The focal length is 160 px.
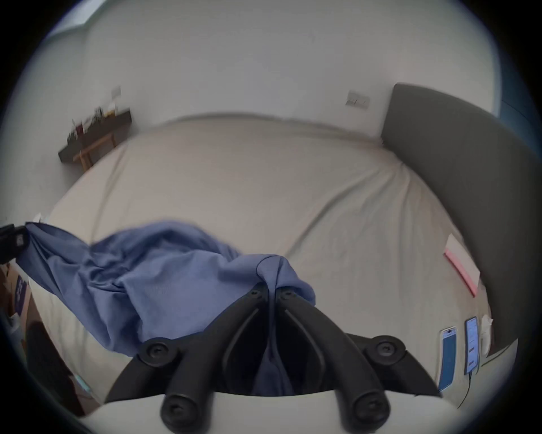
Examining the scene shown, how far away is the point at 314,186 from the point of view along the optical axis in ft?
1.440

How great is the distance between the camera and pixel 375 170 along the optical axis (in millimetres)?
562

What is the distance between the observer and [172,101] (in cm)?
94.7

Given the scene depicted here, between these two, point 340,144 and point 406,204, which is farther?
point 340,144

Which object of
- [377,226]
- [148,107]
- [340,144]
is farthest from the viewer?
[148,107]

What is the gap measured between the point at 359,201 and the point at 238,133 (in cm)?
65.4

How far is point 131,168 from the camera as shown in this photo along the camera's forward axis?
502 millimetres

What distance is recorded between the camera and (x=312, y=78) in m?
0.810

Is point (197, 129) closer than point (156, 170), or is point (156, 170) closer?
point (156, 170)

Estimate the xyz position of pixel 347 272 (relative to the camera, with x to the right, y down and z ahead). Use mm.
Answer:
(142, 101, 264)

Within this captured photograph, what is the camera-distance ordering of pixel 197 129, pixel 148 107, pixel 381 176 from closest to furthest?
pixel 381 176 → pixel 197 129 → pixel 148 107

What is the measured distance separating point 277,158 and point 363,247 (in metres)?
0.403

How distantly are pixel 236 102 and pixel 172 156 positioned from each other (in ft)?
2.489

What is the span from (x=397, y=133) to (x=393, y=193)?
27.61 inches

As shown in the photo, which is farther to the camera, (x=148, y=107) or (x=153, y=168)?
(x=148, y=107)

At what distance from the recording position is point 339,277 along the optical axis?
0.258 meters

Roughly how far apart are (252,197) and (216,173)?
16.5 centimetres

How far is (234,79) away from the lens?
85.5 centimetres

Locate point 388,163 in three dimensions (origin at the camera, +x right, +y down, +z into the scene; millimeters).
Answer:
(612, -282, 660)

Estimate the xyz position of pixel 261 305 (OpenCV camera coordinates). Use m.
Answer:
(-0.005, 0.050, 0.083)

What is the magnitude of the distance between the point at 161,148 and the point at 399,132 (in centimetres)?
140.8

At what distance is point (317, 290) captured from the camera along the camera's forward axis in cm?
24.2

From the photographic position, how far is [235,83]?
88.0 cm
